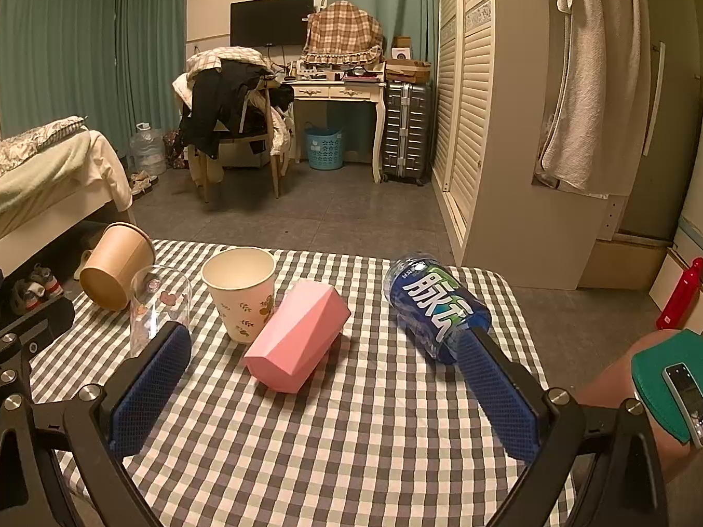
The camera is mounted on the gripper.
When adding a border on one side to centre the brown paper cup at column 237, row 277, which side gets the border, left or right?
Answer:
Left.
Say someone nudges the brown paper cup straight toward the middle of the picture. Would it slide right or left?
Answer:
Right.
